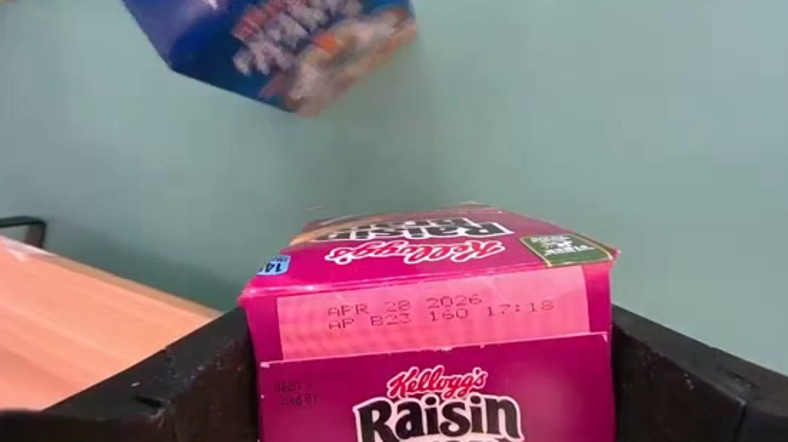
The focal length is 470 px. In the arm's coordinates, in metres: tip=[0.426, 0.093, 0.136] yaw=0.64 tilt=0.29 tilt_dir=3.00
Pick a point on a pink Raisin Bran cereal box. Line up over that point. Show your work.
Pink Raisin Bran cereal box: pixel (429, 368)
Spot straight below the gripper: (437, 319)
Offset right in the picture ≈ 0.001 m
Offset up in the picture ≈ -0.001 m
Picture right, in the arm's axes = (cos(yaw), sin(yaw)) = (cos(0.64), sin(0.64)) = (0.802, 0.597)
Picture up, in the arm's axes = (-sin(yaw), cos(yaw)) = (-0.597, 0.802)
Move = offset right × picture right + offset up × picture up = 0.001 × (0.802, 0.597) + (-0.001) × (-0.597, 0.802) = (0.001, 0.000) m
Target = tip + move = (0.426, 0.093) + (0.001, 0.000) = (0.427, 0.093) m
Distance to move = √(0.001² + 0.000²) = 0.001 m
Lined up before moving (within 0.02 m)? 0.001 < 0.02, so yes
